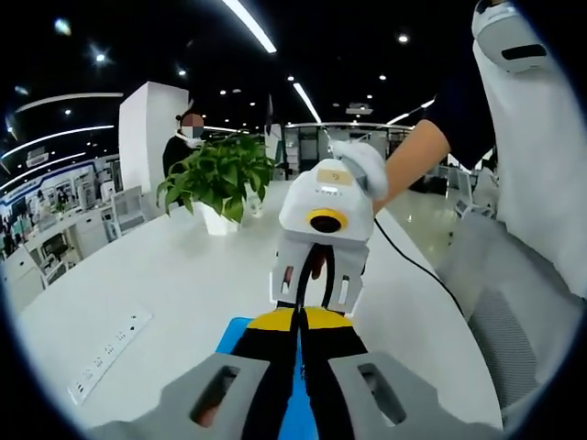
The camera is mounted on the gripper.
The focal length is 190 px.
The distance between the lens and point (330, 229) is 141 millimeters.
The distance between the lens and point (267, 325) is 85 millimeters.
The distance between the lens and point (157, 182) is 2419 millimeters.
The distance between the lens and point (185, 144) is 1206 millimeters.
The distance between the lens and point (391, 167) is 236 millimeters.
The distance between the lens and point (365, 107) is 4796 millimeters.
